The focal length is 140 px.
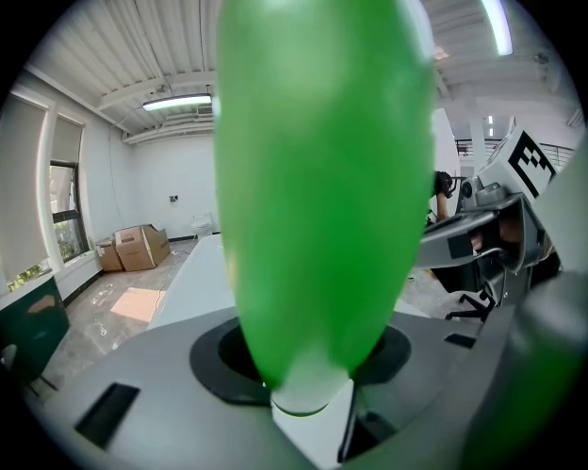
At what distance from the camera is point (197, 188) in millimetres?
2758

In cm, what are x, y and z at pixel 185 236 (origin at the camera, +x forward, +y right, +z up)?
(287.2, -254.5, -5.5)

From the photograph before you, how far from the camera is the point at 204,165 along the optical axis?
105.81 inches

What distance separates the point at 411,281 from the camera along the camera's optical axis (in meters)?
1.233

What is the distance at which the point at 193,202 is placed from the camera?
2796 mm

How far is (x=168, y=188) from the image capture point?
248.1 centimetres

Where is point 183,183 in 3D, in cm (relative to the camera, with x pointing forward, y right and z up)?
(259.8, -246.8, 114.0)

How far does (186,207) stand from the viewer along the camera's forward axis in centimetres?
275.3

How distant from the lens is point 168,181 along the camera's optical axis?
2.442 meters

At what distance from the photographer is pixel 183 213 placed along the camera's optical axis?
275.3cm

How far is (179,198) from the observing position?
2.643 metres
